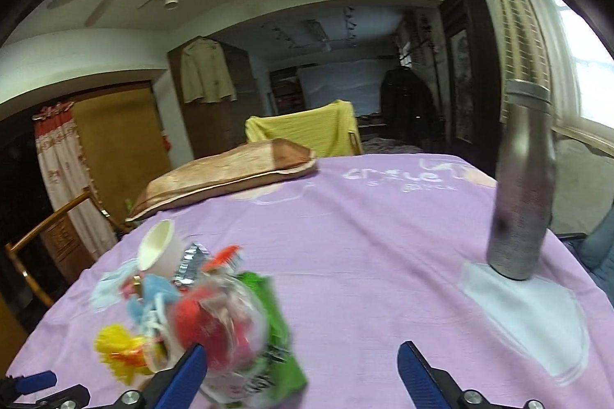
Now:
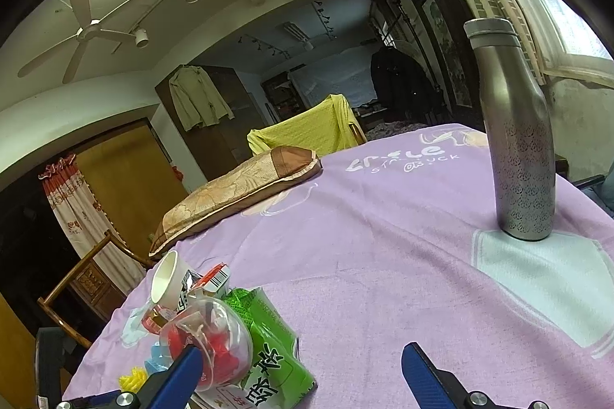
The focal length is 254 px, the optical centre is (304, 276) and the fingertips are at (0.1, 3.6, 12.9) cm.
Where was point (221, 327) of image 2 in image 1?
[245, 314]
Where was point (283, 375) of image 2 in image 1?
[283, 369]
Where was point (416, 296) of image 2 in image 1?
[408, 309]
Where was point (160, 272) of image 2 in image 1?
[150, 240]
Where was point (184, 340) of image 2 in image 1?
[204, 323]
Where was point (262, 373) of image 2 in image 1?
[266, 365]
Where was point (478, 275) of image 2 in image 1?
[467, 300]
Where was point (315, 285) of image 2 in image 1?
[309, 282]
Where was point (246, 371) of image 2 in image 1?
[251, 361]
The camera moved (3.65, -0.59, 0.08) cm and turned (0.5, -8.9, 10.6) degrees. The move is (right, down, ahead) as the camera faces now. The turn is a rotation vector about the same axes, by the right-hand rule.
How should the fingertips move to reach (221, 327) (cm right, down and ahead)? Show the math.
Same point in image 1: (245, 314)
Lens distortion: small
Corrected for the turn = (245, 314) rotated by (-0.5, 8.9, -10.6) degrees = (293, 322)
Disparity in x = 293 - 221 = 72 px
Pixels from centre = 293 - 304 = -11 px
Depth = (focal length * move right - pixels from centre * move ahead) / disparity = (254 * 3.65 - (-11) * 0.08) / 72 = (927.1 - (-0.88)) / 72 = 927.98 / 72 = 12.9 cm
Right of the camera ~ -4.4 cm
Down from the camera ~ 2.7 cm
Offset = (right, down, depth) - fingertips = (-4.4, 2.7, 12.9) - (0.1, 3.6, 12.9) = (-4.5, -0.9, 0.0) cm
Would closing now pinch that exact spot? maybe
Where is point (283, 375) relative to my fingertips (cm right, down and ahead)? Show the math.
Same point in image 1: (283, 369)
Lens distortion: small
Corrected for the turn = (283, 369) rotated by (-0.5, 8.9, -10.6) degrees = (340, 371)
Disparity in x = 340 - 283 = 57 px
Pixels from centre = 340 - 304 = 36 px
Depth = (focal length * move right - pixels from centre * move ahead) / disparity = (254 * 3.65 - 36 * 0.08) / 57 = (927.1 - 2.88) / 57 = 924.22 / 57 = 16.2 cm
Right of the camera ~ -1.4 cm
Down from the camera ~ 6.7 cm
Offset = (right, down, depth) - fingertips = (-1.4, 6.7, 16.2) - (0.1, 3.6, 12.9) = (-1.5, 3.1, 3.3) cm
Would closing now pinch that exact spot? no
